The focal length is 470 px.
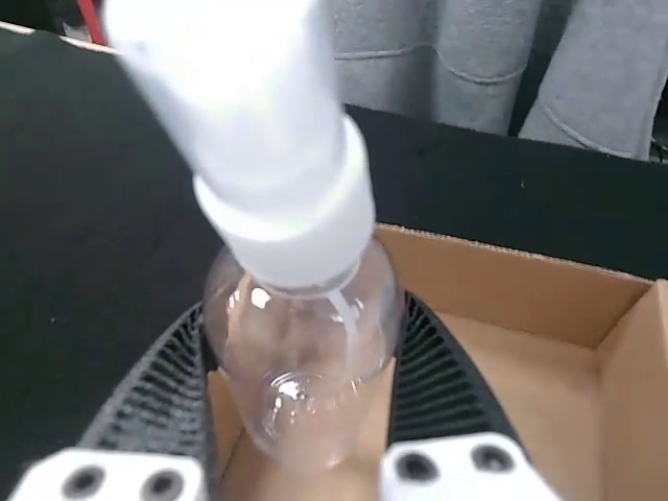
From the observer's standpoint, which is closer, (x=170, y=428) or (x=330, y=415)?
(x=170, y=428)

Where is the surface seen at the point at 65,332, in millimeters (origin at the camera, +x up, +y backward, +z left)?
(-44, -235, 130)

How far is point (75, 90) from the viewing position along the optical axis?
0.390 m

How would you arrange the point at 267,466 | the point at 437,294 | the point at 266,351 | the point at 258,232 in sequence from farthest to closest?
the point at 437,294, the point at 267,466, the point at 266,351, the point at 258,232

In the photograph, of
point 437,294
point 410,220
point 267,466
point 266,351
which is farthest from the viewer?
point 410,220

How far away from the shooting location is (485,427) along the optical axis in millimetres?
87

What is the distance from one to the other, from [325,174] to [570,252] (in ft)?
0.679

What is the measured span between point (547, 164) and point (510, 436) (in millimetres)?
231

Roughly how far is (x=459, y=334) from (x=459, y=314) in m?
0.011

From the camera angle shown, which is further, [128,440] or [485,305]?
[485,305]

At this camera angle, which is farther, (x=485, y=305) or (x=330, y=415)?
(x=485, y=305)

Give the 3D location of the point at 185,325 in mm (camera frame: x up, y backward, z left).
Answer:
(-19, -112, 34)

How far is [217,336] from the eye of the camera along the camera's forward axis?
4.23 inches

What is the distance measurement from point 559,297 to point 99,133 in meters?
0.318

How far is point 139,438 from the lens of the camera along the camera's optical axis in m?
0.083

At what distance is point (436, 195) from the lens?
27.0 centimetres

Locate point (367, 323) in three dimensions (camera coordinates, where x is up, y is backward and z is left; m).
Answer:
(-0.017, -0.103, -0.009)

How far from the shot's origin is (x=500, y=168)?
0.916ft

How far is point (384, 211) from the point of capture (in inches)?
10.48

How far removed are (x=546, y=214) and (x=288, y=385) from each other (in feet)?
0.653

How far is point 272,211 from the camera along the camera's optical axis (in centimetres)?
7.0

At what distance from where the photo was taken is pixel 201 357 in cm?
10.4

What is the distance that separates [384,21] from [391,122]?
160 mm
